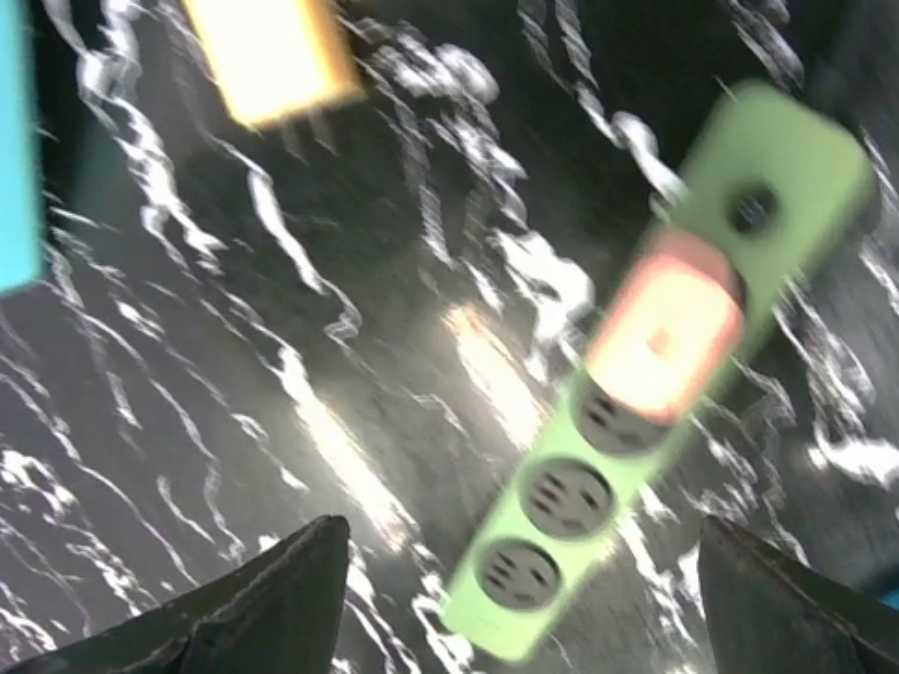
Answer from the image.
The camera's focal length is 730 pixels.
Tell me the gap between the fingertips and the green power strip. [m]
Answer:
Approximately 0.156 m.
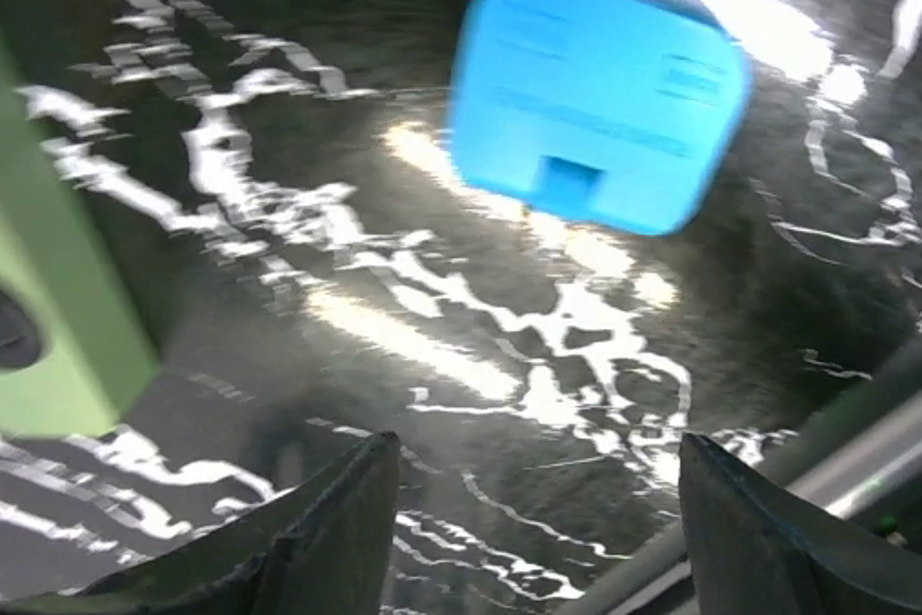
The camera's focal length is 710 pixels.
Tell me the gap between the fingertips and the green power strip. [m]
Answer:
Approximately 0.153 m.
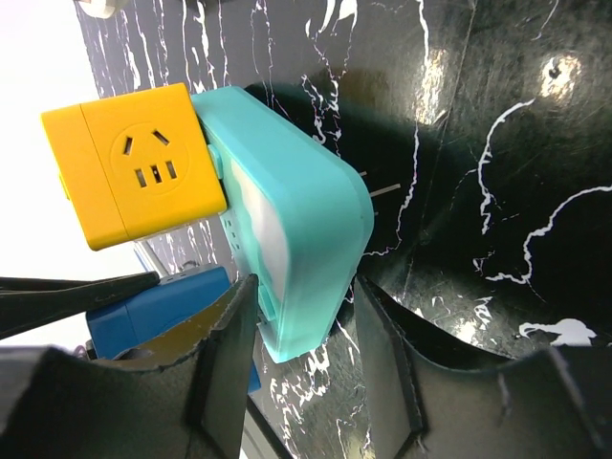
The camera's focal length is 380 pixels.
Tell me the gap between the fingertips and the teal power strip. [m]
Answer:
Approximately 0.046 m.
